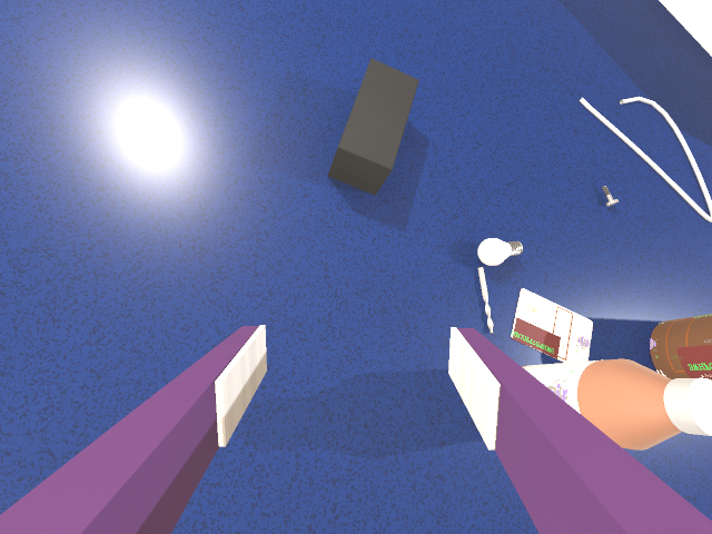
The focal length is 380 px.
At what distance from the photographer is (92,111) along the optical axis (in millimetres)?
324

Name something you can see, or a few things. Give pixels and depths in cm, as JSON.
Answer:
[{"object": "block", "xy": [374, 128], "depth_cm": 33.2}, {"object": "bolt", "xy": [609, 197], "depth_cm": 44.0}, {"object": "bottle", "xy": [631, 399], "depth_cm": 23.1}, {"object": "bulb", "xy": [497, 250], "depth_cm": 35.6}, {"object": "card", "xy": [551, 328], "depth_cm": 37.6}]

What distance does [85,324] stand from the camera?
0.911 feet

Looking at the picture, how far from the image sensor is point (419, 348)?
0.337 m

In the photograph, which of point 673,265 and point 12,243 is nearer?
point 12,243

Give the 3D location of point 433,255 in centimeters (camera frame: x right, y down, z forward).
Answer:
(7.4, -1.1, 36.7)

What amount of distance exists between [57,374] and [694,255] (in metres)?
0.646

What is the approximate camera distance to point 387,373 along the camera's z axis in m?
0.323

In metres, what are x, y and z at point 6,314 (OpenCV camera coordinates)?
(-0.244, 0.033, 0.267)

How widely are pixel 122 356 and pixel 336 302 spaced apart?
0.164 metres

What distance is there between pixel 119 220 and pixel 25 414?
0.481 feet

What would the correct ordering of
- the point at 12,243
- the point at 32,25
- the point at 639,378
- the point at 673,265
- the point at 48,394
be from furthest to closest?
1. the point at 673,265
2. the point at 32,25
3. the point at 12,243
4. the point at 48,394
5. the point at 639,378

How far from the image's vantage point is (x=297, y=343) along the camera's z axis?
1.023 ft

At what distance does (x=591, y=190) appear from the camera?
445 millimetres

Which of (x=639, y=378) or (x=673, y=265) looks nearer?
(x=639, y=378)

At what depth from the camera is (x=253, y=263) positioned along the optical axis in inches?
12.65

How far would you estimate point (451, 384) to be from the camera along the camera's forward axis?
0.335m

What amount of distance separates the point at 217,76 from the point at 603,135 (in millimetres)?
454
